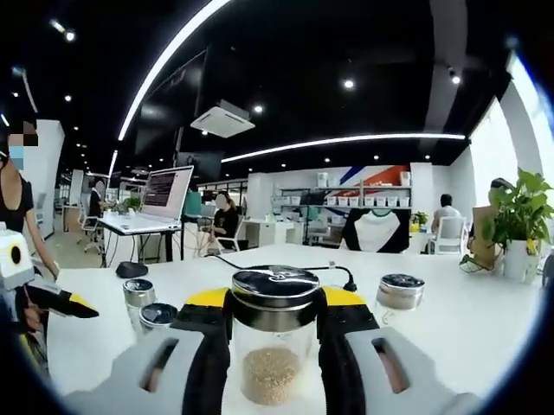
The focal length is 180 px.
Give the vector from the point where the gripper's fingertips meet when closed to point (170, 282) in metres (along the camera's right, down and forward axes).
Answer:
(-0.273, 0.133, 0.248)

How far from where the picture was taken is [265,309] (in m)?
0.082

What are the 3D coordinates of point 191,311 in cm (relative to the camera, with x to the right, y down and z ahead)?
(-4.0, 5.0, 7.0)

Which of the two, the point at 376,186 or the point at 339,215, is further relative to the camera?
the point at 339,215

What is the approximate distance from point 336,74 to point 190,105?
2531mm

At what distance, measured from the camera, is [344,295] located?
8.9cm

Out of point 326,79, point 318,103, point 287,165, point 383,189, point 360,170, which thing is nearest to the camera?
point 326,79

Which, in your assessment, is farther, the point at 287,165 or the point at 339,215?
the point at 287,165

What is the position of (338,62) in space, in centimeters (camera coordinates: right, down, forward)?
(87.3, -199.1, 180.9)

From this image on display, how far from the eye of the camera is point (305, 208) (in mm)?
4016

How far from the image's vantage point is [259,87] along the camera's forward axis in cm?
260.8

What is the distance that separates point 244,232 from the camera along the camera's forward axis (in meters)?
4.178

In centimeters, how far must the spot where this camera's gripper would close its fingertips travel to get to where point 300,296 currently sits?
4.4

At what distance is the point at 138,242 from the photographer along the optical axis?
1613 millimetres

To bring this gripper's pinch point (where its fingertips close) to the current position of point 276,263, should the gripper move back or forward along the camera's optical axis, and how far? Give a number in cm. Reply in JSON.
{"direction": "forward", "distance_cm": 54.0}

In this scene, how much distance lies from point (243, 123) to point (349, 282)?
3132 millimetres

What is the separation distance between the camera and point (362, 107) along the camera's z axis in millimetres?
2723

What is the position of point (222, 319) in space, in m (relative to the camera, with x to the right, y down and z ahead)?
(-0.024, 0.051, 0.069)

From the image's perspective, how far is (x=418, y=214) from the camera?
2.265 m

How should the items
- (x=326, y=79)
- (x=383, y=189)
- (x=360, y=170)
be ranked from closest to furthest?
(x=326, y=79), (x=383, y=189), (x=360, y=170)

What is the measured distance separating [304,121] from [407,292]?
13.045 feet

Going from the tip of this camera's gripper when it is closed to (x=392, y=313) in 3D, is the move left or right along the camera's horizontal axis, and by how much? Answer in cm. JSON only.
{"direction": "right", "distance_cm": 10.5}

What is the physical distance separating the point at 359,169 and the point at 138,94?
5.484 meters

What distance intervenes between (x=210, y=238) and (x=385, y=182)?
14.744 feet

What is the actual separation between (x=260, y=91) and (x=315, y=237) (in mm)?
3352

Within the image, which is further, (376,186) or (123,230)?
(376,186)

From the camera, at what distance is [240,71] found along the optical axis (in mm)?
2206
